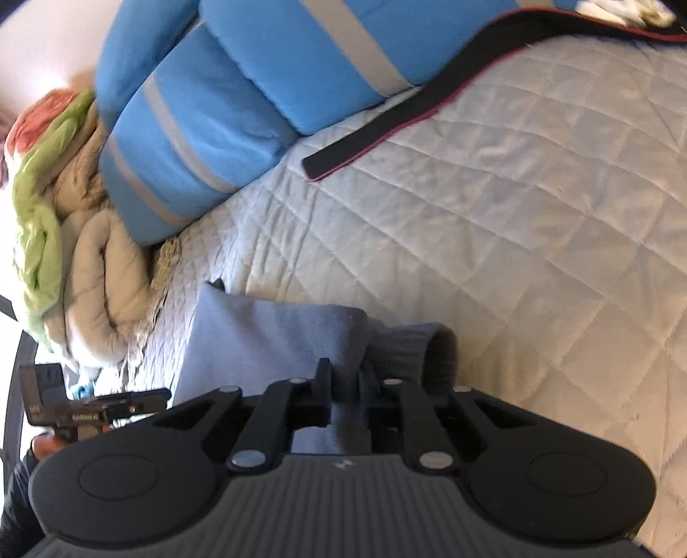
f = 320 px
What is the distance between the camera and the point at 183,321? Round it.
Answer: It's about 52 cm away.
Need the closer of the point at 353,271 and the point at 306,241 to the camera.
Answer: Pretty sure it's the point at 353,271.
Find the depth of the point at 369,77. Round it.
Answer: The camera is 34 cm from the point at 369,77.
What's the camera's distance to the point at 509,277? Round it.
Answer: The depth is 18 cm.
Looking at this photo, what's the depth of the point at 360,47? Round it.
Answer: About 30 cm.
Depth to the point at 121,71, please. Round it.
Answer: Close to 47 cm.
